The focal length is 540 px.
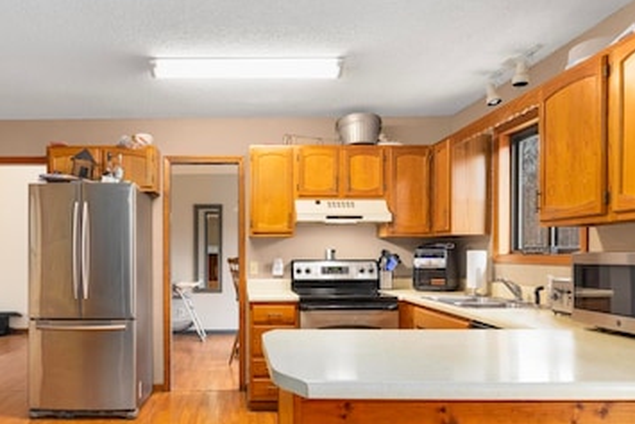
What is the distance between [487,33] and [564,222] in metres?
1.16

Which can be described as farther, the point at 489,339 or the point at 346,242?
the point at 346,242

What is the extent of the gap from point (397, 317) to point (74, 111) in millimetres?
3092

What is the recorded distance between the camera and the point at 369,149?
15.2ft

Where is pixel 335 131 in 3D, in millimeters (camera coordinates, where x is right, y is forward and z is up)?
(123, 4847, 686)

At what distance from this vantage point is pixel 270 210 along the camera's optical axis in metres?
4.47

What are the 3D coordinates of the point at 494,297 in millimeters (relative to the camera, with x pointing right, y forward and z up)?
(1216, 4046, -622)

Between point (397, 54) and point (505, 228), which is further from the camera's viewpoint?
point (505, 228)

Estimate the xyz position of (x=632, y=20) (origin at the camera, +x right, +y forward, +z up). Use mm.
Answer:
(1474, 2971, 904)

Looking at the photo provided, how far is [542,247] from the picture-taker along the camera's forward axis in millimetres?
3856

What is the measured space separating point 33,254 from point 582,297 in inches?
132

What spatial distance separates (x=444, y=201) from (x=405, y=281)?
85cm

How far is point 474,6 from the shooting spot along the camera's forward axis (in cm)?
287

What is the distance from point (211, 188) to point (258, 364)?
4.21m

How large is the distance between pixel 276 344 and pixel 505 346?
0.77 m

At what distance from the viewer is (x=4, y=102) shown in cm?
398

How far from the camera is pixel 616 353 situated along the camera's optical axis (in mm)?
1887

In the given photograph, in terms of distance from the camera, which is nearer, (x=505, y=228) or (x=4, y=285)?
(x=505, y=228)

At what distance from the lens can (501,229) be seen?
4.19 meters

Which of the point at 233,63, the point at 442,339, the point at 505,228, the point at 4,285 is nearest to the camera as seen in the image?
the point at 442,339

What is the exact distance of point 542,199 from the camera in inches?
114

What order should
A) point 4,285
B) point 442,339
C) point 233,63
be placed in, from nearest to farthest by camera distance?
point 442,339 < point 233,63 < point 4,285

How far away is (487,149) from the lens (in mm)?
4277
